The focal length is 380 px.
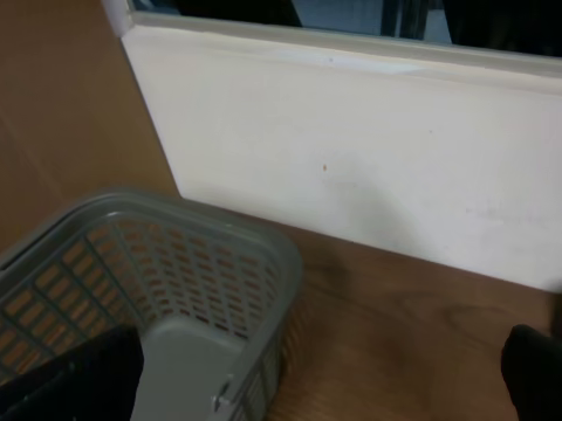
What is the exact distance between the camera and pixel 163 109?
72.5 cm

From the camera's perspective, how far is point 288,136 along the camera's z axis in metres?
0.643

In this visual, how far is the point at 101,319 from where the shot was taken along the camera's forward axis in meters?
0.533

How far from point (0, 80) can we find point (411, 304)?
2.206ft

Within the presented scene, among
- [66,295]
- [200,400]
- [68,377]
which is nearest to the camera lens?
[68,377]

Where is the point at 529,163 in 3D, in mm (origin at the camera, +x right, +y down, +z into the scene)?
(342, -65, 488)

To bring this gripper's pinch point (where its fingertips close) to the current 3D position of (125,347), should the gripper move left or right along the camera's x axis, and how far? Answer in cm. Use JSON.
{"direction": "left", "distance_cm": 4.5}

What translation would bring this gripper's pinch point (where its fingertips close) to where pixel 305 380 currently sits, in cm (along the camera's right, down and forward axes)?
(2.8, 22.3, 47.6)

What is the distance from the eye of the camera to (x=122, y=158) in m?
0.705

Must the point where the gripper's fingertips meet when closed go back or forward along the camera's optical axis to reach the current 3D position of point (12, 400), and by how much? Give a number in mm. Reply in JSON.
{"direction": "back", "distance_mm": 30}

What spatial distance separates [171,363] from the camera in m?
0.583

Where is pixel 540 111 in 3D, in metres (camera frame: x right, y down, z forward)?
(0.322, -0.123, 0.439)

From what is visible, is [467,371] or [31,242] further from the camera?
[467,371]

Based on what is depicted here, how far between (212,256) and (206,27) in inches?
14.39

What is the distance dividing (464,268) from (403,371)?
0.237 metres

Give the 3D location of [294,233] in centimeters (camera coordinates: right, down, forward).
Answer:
(3.0, 4.7, 78.9)

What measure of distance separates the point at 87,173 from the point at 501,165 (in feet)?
2.095

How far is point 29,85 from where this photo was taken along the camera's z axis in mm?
536

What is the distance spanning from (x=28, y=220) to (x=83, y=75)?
228 mm

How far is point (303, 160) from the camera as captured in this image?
66.6cm

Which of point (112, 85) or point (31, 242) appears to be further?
point (112, 85)

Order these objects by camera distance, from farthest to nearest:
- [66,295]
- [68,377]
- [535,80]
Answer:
[66,295] > [535,80] > [68,377]

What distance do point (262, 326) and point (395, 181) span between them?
1.239 feet

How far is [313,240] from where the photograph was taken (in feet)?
2.526

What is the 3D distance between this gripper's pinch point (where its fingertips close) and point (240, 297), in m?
0.410

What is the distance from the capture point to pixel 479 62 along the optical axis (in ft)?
1.473

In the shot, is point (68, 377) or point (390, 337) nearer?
point (68, 377)
